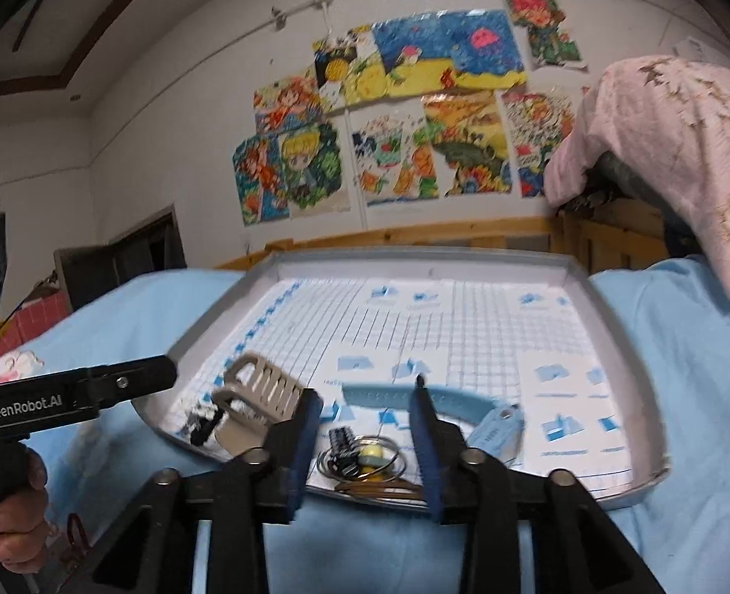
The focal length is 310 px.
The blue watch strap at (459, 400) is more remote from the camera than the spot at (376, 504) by 4cm.
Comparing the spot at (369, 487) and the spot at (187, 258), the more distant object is the spot at (187, 258).
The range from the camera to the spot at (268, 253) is 110cm.
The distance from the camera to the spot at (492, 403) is 14cm.
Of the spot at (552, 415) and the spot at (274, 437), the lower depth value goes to the spot at (274, 437).
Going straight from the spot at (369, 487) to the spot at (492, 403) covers 7cm.
